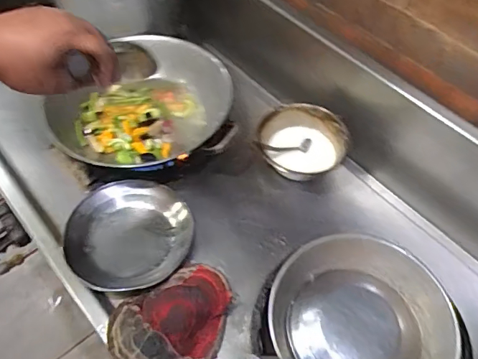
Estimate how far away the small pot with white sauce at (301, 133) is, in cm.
91.1
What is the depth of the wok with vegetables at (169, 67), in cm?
93.0
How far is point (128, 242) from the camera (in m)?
0.776
